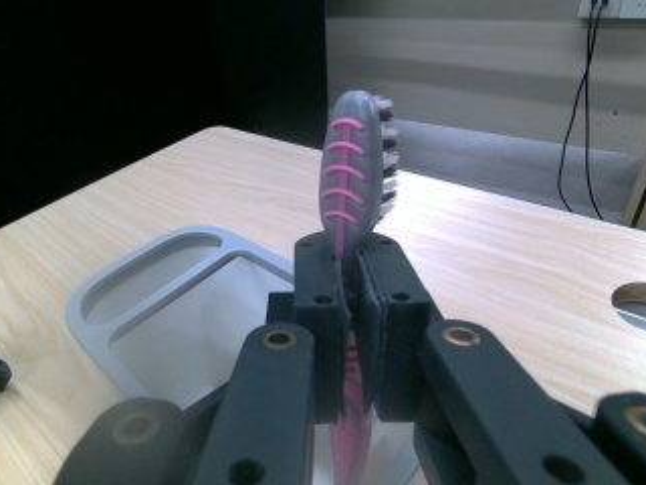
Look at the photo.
Is pixel (158,283) nearer the camera than pixel (558,81), or is it the reverse? -> Pixel (158,283), I think.
camera to pixel (622,102) distance pls
Roughly is fine. -> Around 119 centimeters.
Checking: how far is pixel (568,41) from my camera right now? Roughly is fine. -> Estimated at 118 centimeters.
What distance is there between pixel (622,102) and pixel (602,134)? Roughly is fine. -> Roughly 10 centimeters.
How far is pixel (602,134) from me, looking through this camera? Roughly is fine. -> Roughly 126 centimeters.
Give me the range from the camera to pixel (408,318). Roughly is fine. -> Maybe 8 centimeters.
